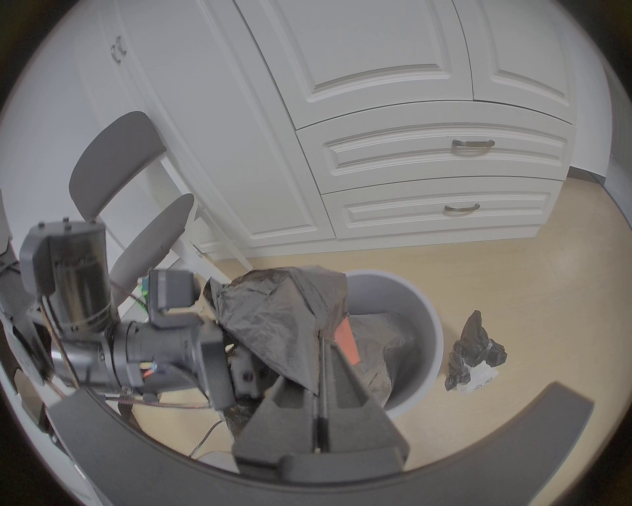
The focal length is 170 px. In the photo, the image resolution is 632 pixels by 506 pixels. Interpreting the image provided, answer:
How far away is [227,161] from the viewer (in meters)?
0.428

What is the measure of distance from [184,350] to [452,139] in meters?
0.527

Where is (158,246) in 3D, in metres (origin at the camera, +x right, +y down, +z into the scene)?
(-0.241, -0.010, 0.203)

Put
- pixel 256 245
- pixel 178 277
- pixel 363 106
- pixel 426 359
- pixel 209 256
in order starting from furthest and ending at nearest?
pixel 209 256
pixel 256 245
pixel 363 106
pixel 426 359
pixel 178 277

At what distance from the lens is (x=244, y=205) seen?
0.552 m

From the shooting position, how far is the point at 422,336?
0.727ft

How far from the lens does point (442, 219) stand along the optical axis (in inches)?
17.05

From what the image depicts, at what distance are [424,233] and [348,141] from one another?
37.1cm

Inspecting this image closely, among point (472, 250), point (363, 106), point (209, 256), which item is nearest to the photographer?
point (363, 106)

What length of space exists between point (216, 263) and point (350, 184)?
86.7cm

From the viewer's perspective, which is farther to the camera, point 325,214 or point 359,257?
point 359,257

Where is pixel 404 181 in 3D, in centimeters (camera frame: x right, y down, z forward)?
(22.4, -18.2, 38.3)

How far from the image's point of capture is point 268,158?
0.407 m

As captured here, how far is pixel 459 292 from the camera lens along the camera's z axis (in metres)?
0.399

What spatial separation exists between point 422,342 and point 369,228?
0.379 metres

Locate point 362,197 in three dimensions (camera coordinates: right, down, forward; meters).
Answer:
(0.128, -0.154, 0.449)

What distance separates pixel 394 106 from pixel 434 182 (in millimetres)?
210

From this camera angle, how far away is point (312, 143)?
14.07 inches

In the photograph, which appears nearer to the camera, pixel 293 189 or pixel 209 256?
pixel 293 189

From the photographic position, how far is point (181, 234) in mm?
235

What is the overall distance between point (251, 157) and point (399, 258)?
554 mm

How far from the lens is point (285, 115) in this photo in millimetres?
314

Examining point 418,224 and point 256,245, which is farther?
point 256,245
